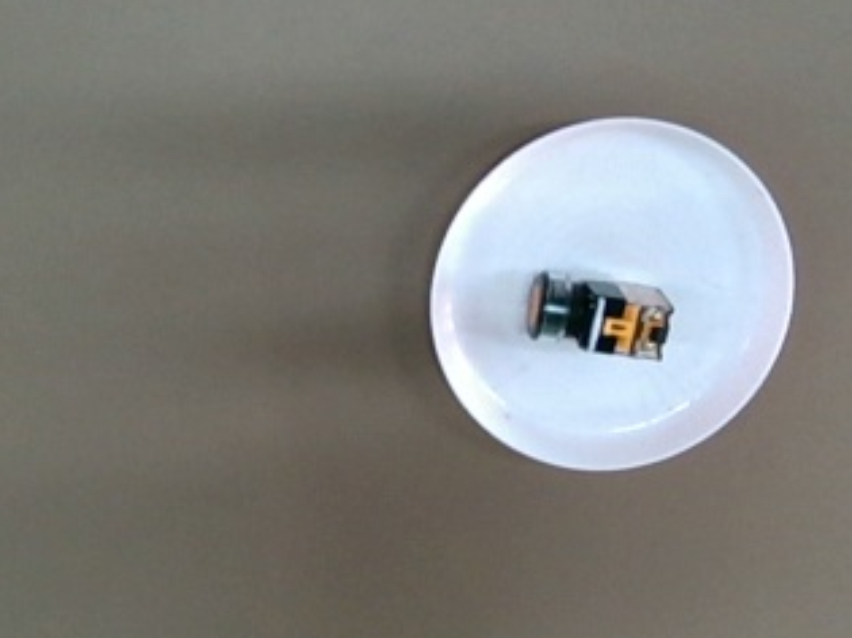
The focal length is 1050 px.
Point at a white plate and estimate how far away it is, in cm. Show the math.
Pixel: (634, 198)
Opposite edges: (431, 293), (791, 293)
Span in pixels = 791 - 431 = 360 px
Actual span ≈ 18.5 cm
Distance from the camera = focal length · actual span / span in pixels = 1050 · 18.5 / 360 = 54.0 cm
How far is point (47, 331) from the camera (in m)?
0.524
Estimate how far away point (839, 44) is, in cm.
51.4
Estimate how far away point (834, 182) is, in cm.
53.7
